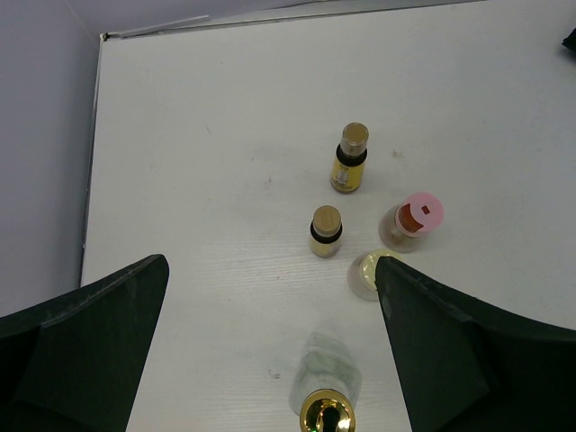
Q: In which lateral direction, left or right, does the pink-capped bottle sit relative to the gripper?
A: right
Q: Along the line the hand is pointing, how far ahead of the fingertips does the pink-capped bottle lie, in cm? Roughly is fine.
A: 17 centimetres
